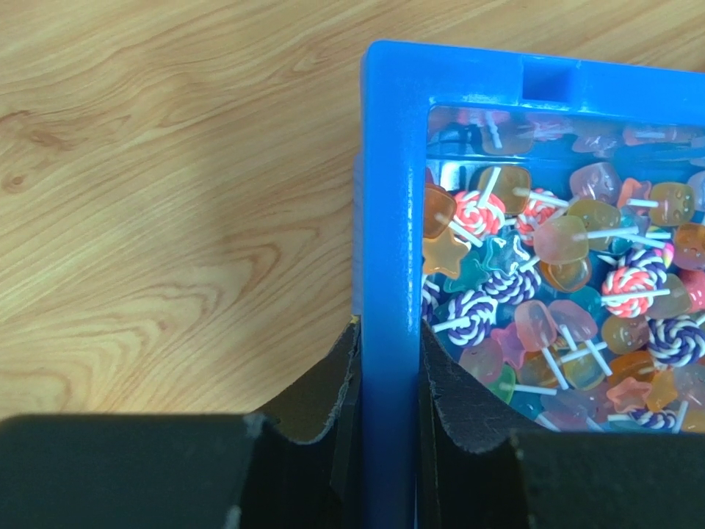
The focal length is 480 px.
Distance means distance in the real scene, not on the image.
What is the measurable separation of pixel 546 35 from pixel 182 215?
0.559 feet

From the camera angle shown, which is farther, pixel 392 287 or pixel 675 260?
pixel 675 260

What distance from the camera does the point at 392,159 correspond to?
0.09 metres

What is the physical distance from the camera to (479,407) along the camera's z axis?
7.8 centimetres

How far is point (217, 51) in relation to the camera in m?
0.18

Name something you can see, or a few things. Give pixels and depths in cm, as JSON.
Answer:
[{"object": "candies", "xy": [579, 298], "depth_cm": 21.4}]

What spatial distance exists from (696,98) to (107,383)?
22.6 centimetres

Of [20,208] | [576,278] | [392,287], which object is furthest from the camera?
[576,278]

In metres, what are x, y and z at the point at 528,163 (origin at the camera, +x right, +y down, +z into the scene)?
(0.077, -0.044, 0.202)

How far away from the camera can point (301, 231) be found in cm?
20.3

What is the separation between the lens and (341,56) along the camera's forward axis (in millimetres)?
191

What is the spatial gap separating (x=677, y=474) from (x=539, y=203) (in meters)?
0.19

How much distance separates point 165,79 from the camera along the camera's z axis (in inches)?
7.28

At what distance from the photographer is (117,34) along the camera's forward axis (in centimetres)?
18.0

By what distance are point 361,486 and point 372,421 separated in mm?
13

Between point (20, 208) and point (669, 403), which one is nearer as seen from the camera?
point (20, 208)

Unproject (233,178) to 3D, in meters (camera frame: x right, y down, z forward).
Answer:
(-0.047, -0.034, 0.195)

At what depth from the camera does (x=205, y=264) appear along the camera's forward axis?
20.1cm
